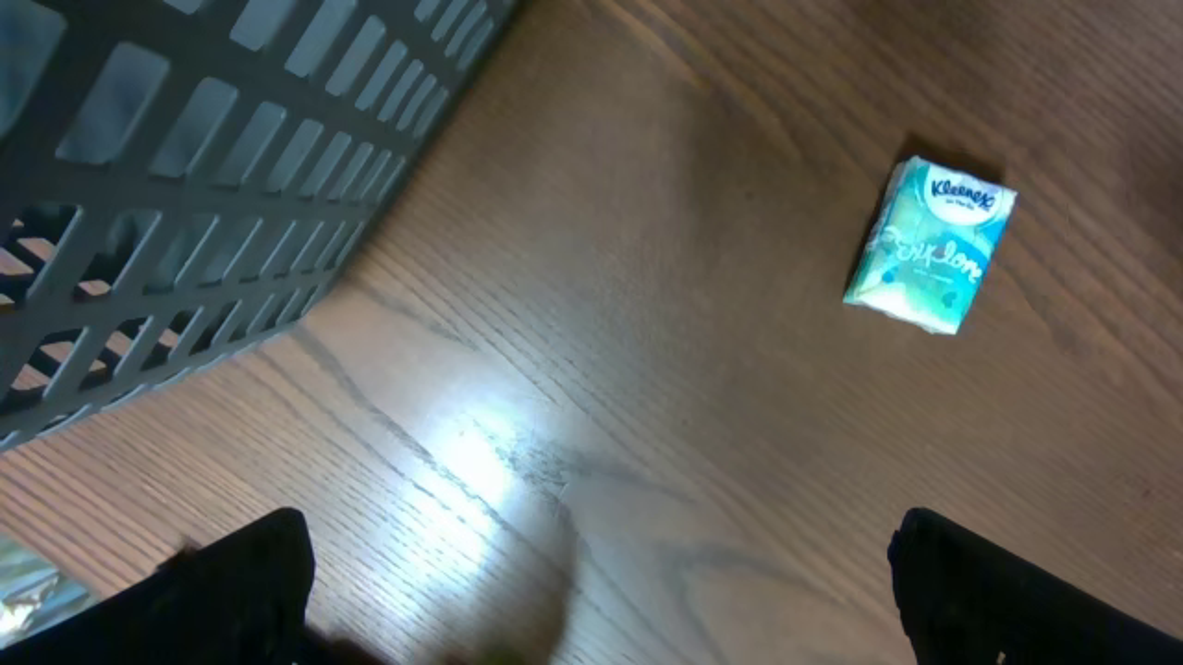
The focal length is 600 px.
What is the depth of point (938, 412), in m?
0.320
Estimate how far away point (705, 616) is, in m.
0.340
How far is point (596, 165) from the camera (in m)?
0.319
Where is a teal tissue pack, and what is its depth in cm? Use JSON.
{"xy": [947, 209], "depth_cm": 28.0}
